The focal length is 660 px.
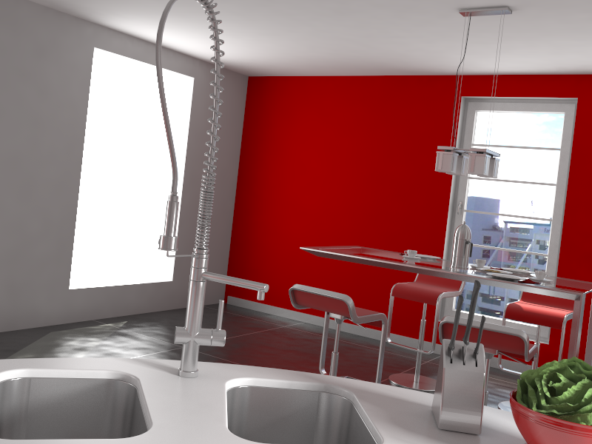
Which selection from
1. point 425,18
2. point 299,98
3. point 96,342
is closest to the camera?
point 425,18

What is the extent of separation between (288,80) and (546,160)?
282cm

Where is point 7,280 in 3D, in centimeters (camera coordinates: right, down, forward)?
(-227, 46, 514)

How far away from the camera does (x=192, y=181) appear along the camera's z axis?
22.4ft

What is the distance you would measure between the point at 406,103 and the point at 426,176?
2.47 ft

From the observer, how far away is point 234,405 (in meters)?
1.63

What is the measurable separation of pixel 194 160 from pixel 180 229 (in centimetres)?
74

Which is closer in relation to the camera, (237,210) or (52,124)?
(52,124)

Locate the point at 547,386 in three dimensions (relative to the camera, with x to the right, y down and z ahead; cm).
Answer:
(51, 33, 135)

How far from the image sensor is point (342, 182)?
6744 millimetres

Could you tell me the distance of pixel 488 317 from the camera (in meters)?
6.04

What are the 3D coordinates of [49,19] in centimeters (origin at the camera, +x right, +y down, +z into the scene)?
(-197, -162, 515)

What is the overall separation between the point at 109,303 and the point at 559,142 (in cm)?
428

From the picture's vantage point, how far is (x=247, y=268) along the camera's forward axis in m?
7.36

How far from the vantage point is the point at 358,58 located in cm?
586

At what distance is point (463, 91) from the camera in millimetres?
6088

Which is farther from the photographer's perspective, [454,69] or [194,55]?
[194,55]

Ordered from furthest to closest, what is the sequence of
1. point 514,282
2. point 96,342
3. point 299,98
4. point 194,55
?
point 299,98
point 194,55
point 96,342
point 514,282

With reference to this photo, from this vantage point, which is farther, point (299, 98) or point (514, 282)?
point (299, 98)

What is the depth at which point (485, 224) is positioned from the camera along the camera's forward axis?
20.0 ft

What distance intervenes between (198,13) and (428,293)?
269 centimetres

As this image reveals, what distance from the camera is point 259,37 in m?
5.42

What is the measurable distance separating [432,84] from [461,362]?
5.14 m
